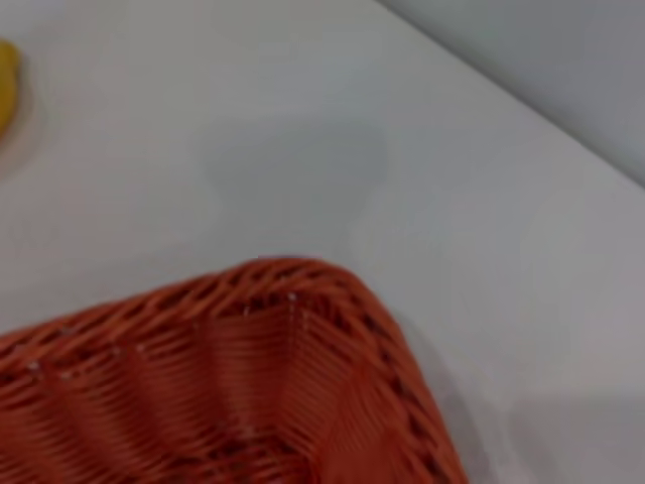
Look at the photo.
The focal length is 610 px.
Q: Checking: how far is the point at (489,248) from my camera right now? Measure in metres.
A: It's roughly 0.322m from the lens.
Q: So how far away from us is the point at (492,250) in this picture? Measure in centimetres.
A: I'd estimate 32.2cm.
